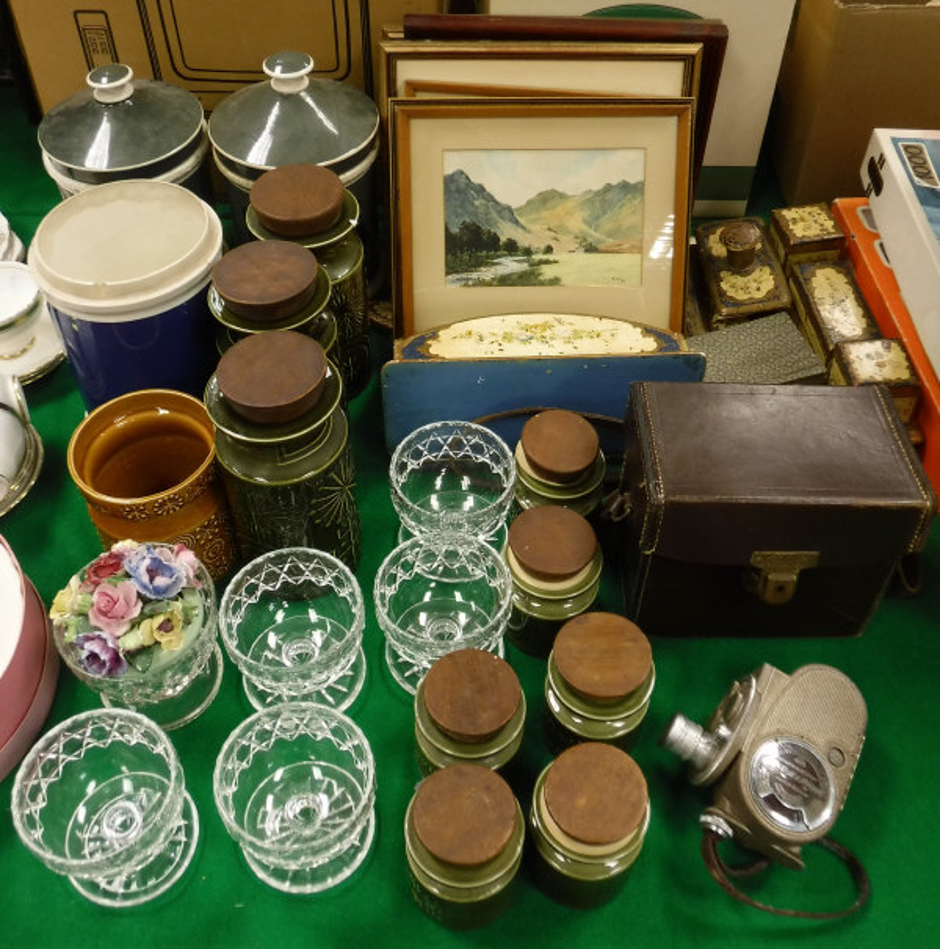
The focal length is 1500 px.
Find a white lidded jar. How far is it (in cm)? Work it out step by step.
Location: (130, 285)
Edges: (115, 182), (146, 387)
Size in pixels = sqrt((146 - 115)^2 + (387 - 182)^2) = 207 px
Real size: about 14.8 cm
Distance from the camera = focal length * real size / size in pixels = 1500 * 14.8 / 207 = 107.2 cm
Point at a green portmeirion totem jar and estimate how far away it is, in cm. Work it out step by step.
Location: (284, 447)
Edges: (259, 334), (312, 547)
Size in pixels = sqrt((312 - 259)^2 + (547 - 334)^2) = 219 px
Real size: about 14.4 cm
Distance from the camera = focal length * real size / size in pixels = 1500 * 14.4 / 219 = 98.6 cm
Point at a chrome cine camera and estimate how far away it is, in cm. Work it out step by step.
Location: (776, 757)
Edges: (723, 837), (835, 669)
Size in pixels = sqrt((835 - 723)^2 + (837 - 669)^2) = 202 px
Real size: about 12.7 cm
Distance from the camera = focal length * real size / size in pixels = 1500 * 12.7 / 202 = 94.3 cm
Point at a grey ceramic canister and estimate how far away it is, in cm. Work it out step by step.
Location: (296, 135)
Edges: (212, 116), (376, 152)
Size in pixels = sqrt((376 - 212)^2 + (152 - 116)^2) = 168 px
Real size: about 12.9 cm
Distance from the camera = focal length * real size / size in pixels = 1500 * 12.9 / 168 = 115.2 cm
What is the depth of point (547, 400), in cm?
112.4
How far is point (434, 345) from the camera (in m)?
1.122
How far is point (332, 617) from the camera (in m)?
1.061
